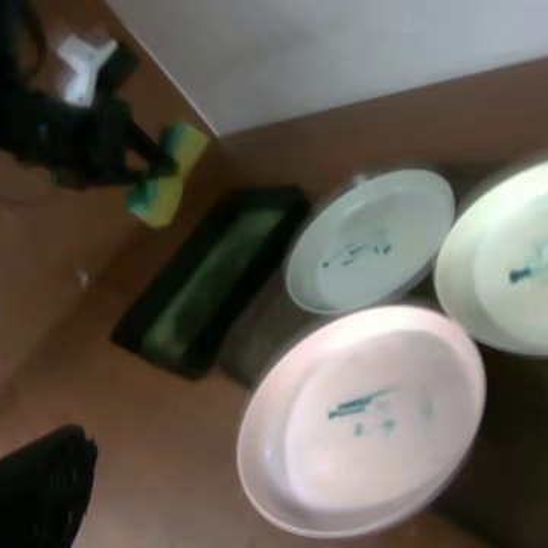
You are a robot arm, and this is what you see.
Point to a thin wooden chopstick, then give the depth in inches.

I can't answer that: there isn't a thin wooden chopstick in the photo.

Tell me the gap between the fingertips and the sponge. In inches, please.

Approximately 16.9 inches.

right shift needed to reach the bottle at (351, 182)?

I can't see the bottle here.

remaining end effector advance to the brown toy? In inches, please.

I can't see the brown toy here.

